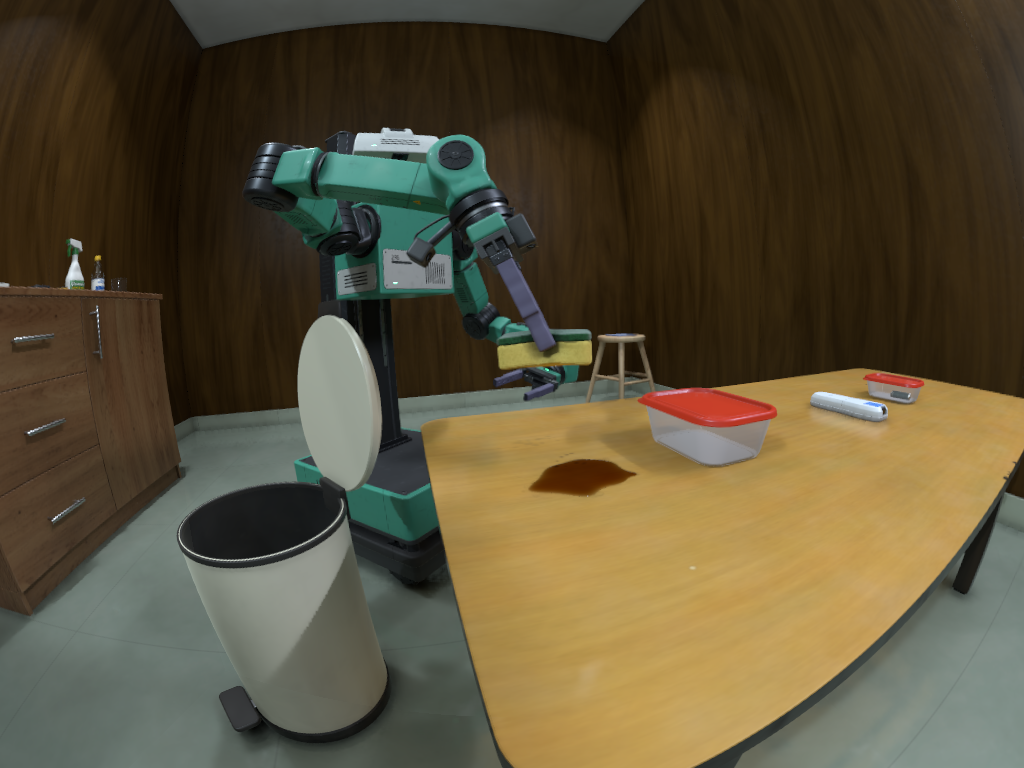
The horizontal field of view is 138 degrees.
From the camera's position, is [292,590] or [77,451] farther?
[77,451]

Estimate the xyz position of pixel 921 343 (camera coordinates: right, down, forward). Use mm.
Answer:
(1354, -134, 933)

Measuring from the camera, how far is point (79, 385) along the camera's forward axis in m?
0.814

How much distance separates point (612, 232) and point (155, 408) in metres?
2.825

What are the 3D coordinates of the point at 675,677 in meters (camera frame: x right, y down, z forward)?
(0.075, 0.135, 0.152)

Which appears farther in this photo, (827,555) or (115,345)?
(115,345)

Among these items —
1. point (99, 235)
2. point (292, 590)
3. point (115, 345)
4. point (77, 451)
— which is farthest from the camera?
point (99, 235)

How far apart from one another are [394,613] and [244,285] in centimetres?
227.7

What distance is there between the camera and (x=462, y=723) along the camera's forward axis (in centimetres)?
49.5

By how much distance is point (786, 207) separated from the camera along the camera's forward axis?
143.9cm

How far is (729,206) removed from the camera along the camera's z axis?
1782mm

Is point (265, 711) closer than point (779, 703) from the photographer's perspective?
No

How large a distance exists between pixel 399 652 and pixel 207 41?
3.624 meters

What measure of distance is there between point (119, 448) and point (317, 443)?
1.138 m

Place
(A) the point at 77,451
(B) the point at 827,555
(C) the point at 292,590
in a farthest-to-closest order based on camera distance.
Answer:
(A) the point at 77,451 > (C) the point at 292,590 > (B) the point at 827,555

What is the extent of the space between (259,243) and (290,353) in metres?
0.722

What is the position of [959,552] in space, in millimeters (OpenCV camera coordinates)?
(335, 126, 170)

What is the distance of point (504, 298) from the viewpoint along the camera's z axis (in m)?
2.633

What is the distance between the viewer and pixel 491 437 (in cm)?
55.5

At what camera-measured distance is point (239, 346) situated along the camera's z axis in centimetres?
224.9

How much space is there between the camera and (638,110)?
234.9cm

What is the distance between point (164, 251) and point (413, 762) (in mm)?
2774

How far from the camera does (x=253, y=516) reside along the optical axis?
1.884 feet
